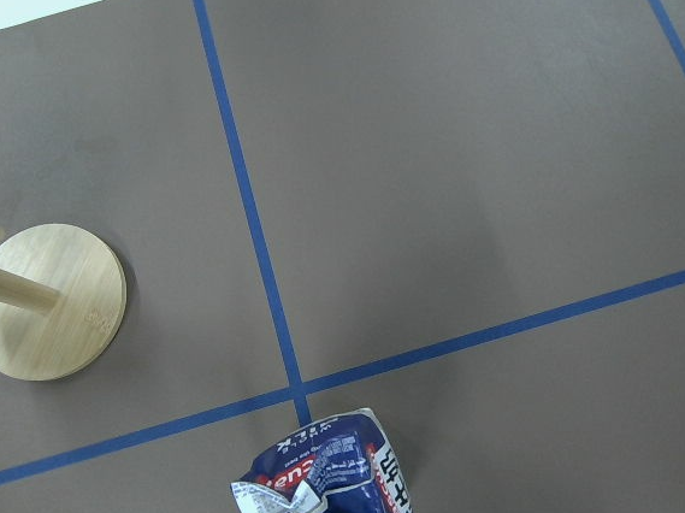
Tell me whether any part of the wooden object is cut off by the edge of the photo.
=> Yes, at the left edge.
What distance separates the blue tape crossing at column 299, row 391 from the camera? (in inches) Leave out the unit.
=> 17.2
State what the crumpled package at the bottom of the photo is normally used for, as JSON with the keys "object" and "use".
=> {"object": "crumpled package", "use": "holding and protecting a product"}
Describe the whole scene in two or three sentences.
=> A grey-brown flat surface is marked with straight blue lines, two of which cross near the lower middle. A round, light wooden disc with a wooden rod attached is at the left edge. A shiny, crumpled dark blue package with white and red lettering is partly visible at the bottom.
